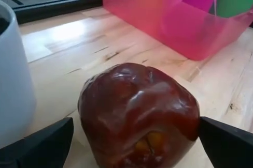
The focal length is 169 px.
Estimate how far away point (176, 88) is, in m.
0.098
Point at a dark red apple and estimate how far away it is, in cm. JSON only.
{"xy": [140, 121], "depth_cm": 8.2}
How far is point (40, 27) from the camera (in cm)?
25.8
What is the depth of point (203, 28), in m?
0.214
